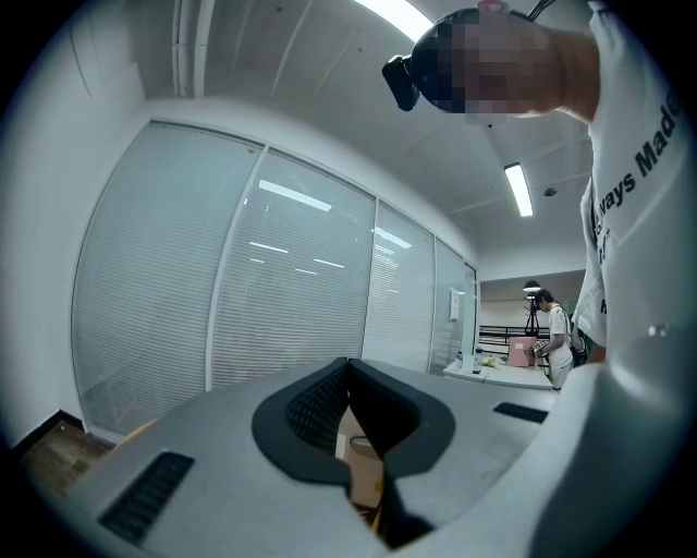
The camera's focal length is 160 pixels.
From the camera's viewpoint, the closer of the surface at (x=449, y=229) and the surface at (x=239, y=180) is the surface at (x=239, y=180).
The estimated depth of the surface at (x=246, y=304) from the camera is 91.2 centimetres.
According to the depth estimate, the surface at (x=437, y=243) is 222.4 centimetres from the camera.
